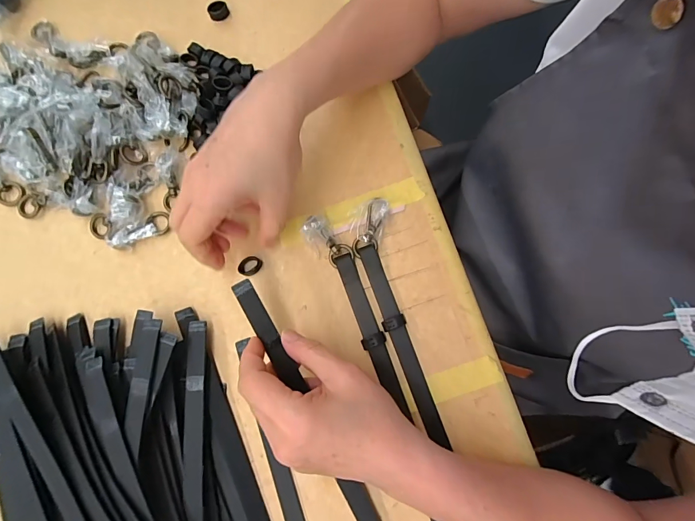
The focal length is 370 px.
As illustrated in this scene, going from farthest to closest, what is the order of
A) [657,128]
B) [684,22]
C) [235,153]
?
[235,153]
[657,128]
[684,22]

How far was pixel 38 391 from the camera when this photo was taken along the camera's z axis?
0.993 feet

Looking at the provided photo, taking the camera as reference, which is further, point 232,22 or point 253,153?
point 232,22

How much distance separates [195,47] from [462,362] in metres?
0.40

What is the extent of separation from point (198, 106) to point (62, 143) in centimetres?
12.6

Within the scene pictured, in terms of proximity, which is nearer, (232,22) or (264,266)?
(264,266)

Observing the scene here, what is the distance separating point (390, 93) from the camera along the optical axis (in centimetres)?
36.6

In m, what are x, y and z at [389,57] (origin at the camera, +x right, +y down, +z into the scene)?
(0.039, -0.192, 0.346)

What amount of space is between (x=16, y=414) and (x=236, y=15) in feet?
1.38

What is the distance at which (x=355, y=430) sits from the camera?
0.764 ft

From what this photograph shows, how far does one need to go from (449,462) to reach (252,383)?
146 millimetres

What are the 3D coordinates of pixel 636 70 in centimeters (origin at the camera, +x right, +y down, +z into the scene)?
(16.0, -10.5, 20.2)

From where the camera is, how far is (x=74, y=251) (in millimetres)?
347

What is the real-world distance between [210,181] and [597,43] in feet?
0.87

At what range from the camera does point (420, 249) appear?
0.34 meters

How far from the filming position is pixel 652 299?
22.0cm

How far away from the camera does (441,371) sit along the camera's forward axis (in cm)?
32.0

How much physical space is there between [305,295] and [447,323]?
13.1cm

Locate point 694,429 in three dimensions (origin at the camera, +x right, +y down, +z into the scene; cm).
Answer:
(14.4, 7.0, 15.1)

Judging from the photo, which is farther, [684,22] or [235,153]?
[235,153]

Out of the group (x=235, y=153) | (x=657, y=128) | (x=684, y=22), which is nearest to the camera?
(x=684, y=22)

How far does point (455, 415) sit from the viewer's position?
31.4 centimetres

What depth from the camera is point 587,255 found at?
10.00 inches
